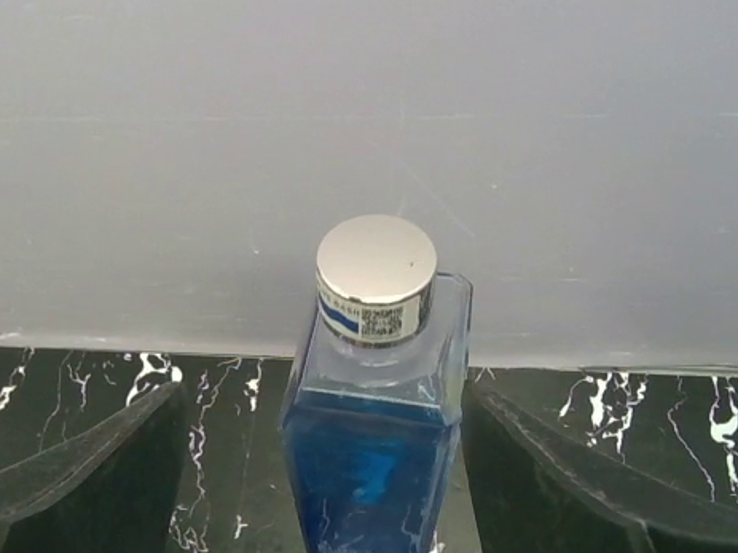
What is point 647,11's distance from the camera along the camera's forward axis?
256 millimetres

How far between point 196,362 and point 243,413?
60 millimetres

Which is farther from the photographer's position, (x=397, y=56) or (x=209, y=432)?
(x=209, y=432)

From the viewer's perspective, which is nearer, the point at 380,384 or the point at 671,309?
the point at 380,384

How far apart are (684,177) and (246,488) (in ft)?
1.118

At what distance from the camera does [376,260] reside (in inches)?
5.54

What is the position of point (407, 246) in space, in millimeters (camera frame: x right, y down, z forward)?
(8, -7, 143)

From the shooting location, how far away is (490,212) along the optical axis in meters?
0.360

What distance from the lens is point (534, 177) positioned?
0.336 metres

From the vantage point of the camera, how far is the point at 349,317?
0.461 ft

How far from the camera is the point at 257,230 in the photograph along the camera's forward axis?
14.96 inches

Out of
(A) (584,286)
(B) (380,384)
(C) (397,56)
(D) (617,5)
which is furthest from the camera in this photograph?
(A) (584,286)

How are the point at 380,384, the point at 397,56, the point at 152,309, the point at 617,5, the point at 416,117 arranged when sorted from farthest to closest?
the point at 152,309 → the point at 416,117 → the point at 397,56 → the point at 617,5 → the point at 380,384

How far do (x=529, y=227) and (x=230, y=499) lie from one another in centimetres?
27.8

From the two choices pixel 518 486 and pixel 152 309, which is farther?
pixel 152 309

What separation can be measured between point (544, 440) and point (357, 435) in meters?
0.056

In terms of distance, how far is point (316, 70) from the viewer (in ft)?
0.931

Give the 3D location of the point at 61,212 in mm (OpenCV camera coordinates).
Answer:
(-189, -39, 374)

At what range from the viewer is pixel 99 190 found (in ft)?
1.163

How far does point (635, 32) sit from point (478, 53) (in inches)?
2.43

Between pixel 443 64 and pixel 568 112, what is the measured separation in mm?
65

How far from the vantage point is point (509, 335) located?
46.8 centimetres

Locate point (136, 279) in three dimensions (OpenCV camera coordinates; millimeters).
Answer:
(-164, 2, 432)
